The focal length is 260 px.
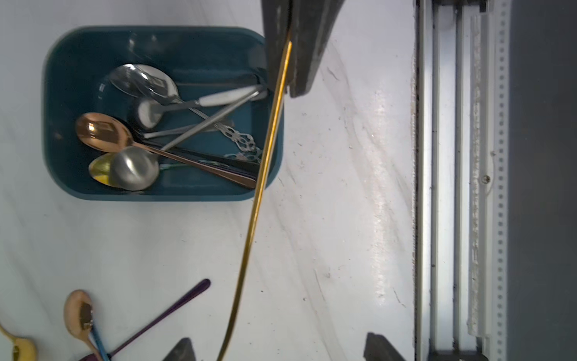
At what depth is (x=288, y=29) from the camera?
3.13 inches

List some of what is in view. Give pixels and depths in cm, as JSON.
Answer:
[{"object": "rainbow handle", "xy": [102, 352], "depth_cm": 29.1}, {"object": "dark teal storage box", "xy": [53, 88], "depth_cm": 24.0}]

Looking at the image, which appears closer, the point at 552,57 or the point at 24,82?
the point at 24,82

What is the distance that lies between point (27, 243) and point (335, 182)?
0.38 m

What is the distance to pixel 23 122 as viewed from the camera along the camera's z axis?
30.0 centimetres

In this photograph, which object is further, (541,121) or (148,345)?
(541,121)

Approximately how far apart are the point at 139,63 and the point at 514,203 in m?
0.47

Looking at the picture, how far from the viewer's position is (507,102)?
35.0 cm

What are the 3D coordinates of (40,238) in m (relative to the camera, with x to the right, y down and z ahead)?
(-0.302, 0.067, 0.296)

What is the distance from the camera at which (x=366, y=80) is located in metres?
0.34

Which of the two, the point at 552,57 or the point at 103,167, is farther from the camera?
the point at 552,57

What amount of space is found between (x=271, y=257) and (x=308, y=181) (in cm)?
9.9

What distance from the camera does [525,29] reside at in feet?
1.16

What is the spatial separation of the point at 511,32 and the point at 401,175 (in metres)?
0.21

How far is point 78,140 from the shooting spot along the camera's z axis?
26.3 centimetres

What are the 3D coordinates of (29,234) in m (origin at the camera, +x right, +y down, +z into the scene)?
(-0.315, 0.061, 0.295)

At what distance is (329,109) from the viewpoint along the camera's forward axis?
0.33 metres

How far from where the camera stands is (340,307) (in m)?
0.32
